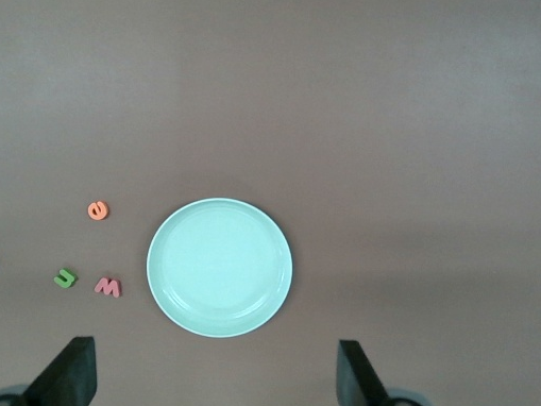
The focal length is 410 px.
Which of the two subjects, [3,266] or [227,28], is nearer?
[227,28]

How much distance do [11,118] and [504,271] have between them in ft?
2.373

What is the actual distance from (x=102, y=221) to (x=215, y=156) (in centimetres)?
18.4

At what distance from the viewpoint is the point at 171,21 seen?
527 millimetres

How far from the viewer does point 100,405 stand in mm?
612

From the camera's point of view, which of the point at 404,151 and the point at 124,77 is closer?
the point at 124,77

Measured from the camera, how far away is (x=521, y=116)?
57.1 centimetres

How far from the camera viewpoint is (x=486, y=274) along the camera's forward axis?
60.5cm

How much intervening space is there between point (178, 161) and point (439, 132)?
1.175 feet

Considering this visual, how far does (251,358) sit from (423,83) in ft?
1.501

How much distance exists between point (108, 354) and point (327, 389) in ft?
1.088

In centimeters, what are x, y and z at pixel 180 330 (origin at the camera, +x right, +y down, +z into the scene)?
(-13.3, 18.6, 59.8)

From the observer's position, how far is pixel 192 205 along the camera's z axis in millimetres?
547

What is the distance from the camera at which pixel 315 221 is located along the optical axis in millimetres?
581

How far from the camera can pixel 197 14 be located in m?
0.527

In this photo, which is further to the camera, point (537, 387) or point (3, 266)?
point (537, 387)

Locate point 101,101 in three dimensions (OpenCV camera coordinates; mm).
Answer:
(-228, -137, 539)

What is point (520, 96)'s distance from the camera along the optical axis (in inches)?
22.31

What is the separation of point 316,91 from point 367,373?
18.63 inches

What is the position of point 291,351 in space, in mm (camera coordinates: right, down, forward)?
(31, 219, 610)

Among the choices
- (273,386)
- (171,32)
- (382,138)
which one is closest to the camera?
(171,32)

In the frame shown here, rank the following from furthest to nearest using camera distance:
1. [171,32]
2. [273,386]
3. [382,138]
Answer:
[273,386], [382,138], [171,32]

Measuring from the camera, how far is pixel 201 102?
546 mm
